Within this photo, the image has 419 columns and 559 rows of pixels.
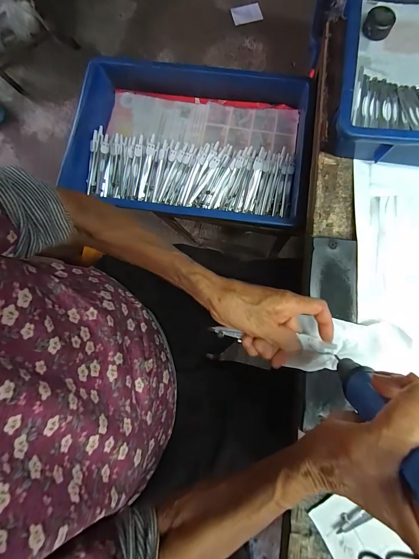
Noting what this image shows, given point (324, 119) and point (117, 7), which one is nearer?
point (324, 119)

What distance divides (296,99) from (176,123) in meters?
0.25

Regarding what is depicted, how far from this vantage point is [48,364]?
0.831 ft

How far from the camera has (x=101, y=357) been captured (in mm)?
297

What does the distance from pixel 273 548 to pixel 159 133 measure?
1205mm

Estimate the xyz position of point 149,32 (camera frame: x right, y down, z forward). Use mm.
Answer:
(-308, -1313, 1246)

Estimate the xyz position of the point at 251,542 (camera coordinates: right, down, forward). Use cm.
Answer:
(15.0, 78.9, 96.8)

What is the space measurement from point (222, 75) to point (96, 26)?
1384 mm

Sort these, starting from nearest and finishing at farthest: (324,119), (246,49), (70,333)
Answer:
(70,333), (324,119), (246,49)

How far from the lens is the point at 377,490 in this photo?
0.15m

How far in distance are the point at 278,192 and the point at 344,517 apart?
0.44 meters

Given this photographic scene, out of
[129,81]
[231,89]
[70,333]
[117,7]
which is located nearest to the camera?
[70,333]

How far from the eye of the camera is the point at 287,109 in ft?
1.58

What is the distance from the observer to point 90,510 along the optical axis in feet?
0.81

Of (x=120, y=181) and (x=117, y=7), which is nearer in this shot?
(x=120, y=181)

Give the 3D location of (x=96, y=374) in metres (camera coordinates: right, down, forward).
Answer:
(-0.102, 0.082, 0.290)

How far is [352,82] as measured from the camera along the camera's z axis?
0.23 meters

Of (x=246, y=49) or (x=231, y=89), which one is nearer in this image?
(x=231, y=89)

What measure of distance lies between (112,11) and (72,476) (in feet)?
6.22

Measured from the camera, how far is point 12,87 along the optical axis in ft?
4.29

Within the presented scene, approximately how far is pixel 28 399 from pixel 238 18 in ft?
5.58

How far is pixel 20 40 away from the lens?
4.155 ft

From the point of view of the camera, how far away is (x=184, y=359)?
1.444 ft
